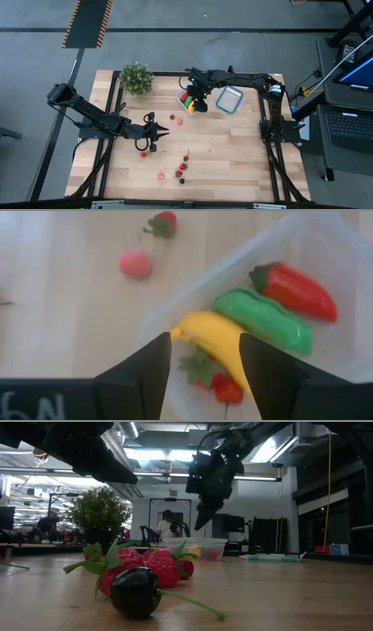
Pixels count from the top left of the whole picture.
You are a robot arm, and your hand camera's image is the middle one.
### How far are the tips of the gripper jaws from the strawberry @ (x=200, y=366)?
Approximately 53 millimetres

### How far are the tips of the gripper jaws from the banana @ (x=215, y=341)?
Approximately 49 millimetres

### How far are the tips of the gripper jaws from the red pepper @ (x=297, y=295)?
Approximately 100 millimetres

